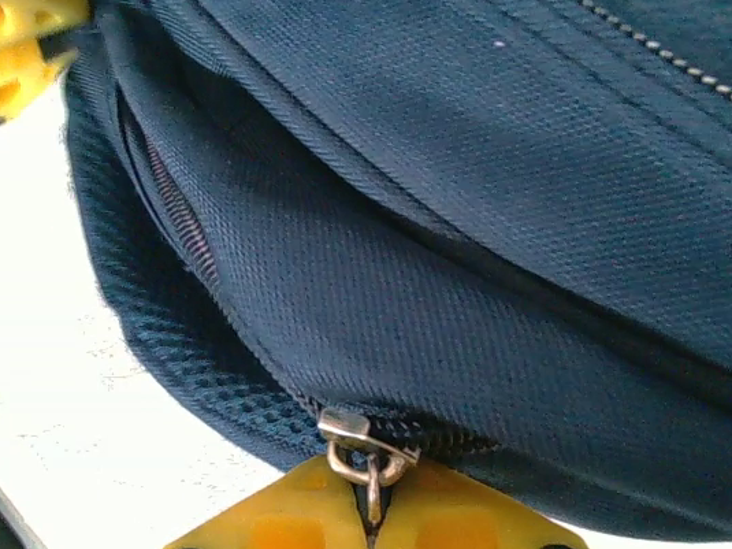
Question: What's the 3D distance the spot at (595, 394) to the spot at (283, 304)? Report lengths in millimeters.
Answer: It comes to 55 mm.

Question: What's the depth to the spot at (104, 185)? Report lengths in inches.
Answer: Around 5.2 in.

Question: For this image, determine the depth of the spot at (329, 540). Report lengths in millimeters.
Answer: Depth: 68 mm.

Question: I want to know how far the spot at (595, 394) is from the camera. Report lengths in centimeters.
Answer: About 8.4 cm from the camera.

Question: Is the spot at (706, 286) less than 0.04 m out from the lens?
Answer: No.

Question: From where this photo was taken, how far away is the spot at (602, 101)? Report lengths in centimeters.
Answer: I'd say 8.4 cm.

